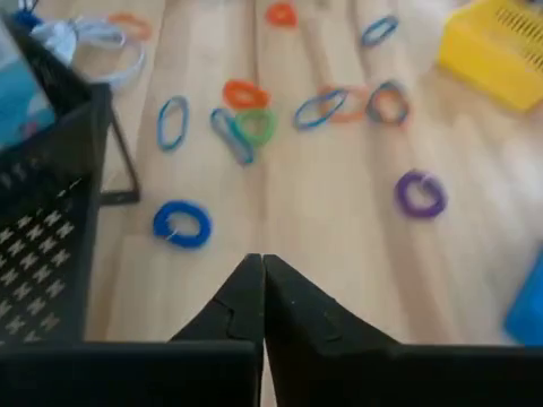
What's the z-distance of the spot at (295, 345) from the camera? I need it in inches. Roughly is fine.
Measured from the camera, the spot at (295, 345) is 3 inches away.
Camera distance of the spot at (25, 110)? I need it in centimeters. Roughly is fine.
The spot at (25, 110) lies at roughly 15 centimeters from the camera.
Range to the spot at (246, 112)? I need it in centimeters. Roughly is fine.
The spot at (246, 112) is at a depth of 43 centimeters.
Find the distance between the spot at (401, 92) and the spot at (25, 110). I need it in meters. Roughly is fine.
The distance of the spot at (401, 92) from the spot at (25, 110) is about 0.43 meters.
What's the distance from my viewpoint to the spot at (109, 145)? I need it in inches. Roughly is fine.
In this image, the depth of the spot at (109, 145) is roughly 15 inches.
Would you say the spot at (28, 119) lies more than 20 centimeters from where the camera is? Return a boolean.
false
